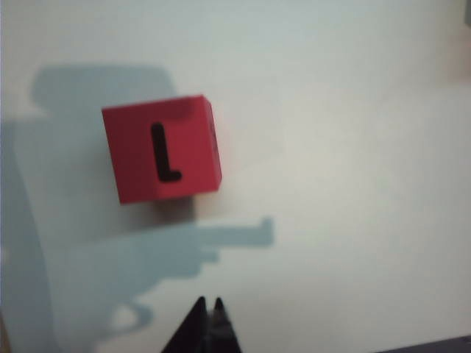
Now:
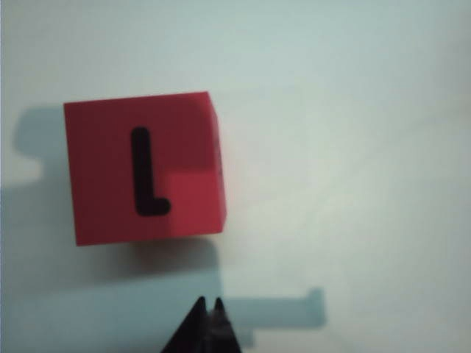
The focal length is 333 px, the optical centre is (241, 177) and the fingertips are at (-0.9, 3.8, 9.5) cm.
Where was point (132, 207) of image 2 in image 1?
[156, 177]
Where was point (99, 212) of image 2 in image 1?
[135, 183]
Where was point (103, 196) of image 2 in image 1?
[137, 172]
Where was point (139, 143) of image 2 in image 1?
[157, 134]
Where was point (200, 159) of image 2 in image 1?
[199, 141]
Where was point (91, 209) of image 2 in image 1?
[130, 181]
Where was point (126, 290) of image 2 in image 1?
[152, 235]
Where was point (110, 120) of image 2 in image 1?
[136, 120]
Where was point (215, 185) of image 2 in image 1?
[211, 158]
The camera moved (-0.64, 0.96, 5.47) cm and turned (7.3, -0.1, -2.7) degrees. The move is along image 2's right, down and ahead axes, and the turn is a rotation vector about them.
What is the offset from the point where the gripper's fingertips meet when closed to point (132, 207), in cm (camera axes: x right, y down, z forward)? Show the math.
Match in image 1: (156, 177)
Lens distortion: small
With the camera's turn undone = (156, 177) rotated by (-7.3, 0.1, 2.7) degrees = (155, 216)
Shift in x = 155 - 132 = 23 px
Pixels from centre = 155 - 241 = -86 px
Depth = (focal length * move right - pixels from centre * move ahead) / shift = (333 * (-0.64) - (-86) * 5.47) / 23 = (-213.12 - (-470.42)) / 23 = 257.3 / 23 = 11.2 cm
Right of the camera = (x - centre x) * depth / focal length = (132 - 241) * 11.2 / 333 = -3.7 cm
Down from the camera = (y - centre y) * depth / focal length = (207 - 177) * 11.2 / 333 = 1.0 cm
Offset = (right, down, depth) - fingertips = (-3.7, 1.0, 11.2) - (-0.9, 3.8, 9.5) = (-2.8, -2.8, 1.7) cm
Between the fingers? no
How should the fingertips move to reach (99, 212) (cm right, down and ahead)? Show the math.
Match in image 1: (135, 183)
Lens distortion: small
With the camera's turn undone = (135, 183) rotated by (-7.3, 0.1, 2.7) degrees = (133, 221)
Shift in x = 133 - 99 = 34 px
Pixels from centre = 133 - 241 = -108 px
Depth = (focal length * move right - pixels from centre * move ahead) / shift = (333 * (-0.64) - (-108) * 5.47) / 34 = (-213.12 - (-590.76)) / 34 = 377.64 / 34 = 11.1 cm
Right of the camera = (x - centre x) * depth / focal length = (99 - 241) * 11.1 / 333 = -4.7 cm
Down from the camera = (y - centre y) * depth / focal length = (212 - 177) * 11.1 / 333 = 1.2 cm
Offset = (right, down, depth) - fingertips = (-4.7, 1.2, 11.1) - (-0.9, 3.8, 9.5) = (-3.8, -2.6, 1.6) cm
Between the fingers? no
